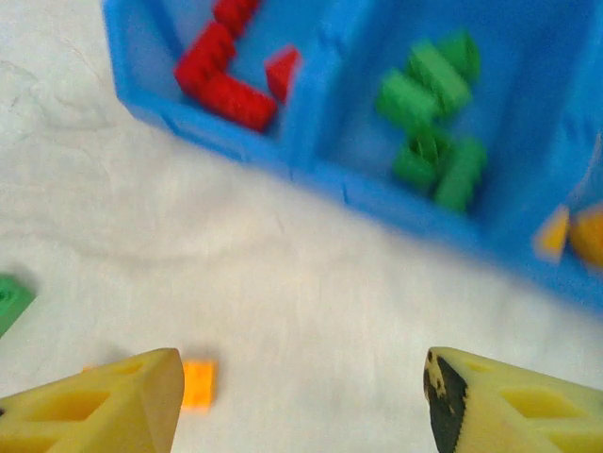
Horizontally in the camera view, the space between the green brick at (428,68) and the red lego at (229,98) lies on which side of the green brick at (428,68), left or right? left
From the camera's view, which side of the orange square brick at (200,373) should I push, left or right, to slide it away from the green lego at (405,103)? right
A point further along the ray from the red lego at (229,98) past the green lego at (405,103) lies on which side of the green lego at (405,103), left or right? right
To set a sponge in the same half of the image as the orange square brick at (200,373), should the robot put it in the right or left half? left
